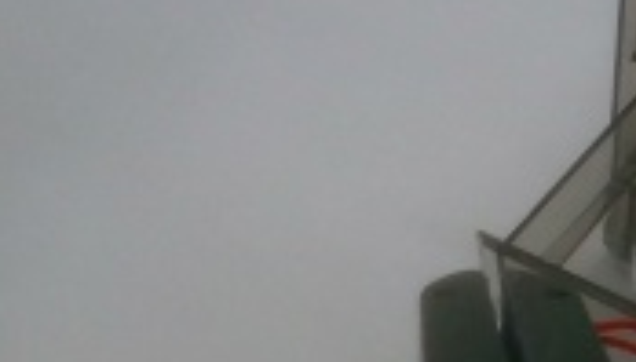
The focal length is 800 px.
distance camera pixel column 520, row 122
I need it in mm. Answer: 305 mm
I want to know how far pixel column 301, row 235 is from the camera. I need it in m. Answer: 0.284 m
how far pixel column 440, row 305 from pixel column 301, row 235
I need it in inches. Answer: 7.5 in
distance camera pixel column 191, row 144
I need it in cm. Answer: 33.9 cm
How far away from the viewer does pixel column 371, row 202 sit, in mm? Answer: 289 mm
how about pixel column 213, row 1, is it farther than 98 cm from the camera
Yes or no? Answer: No
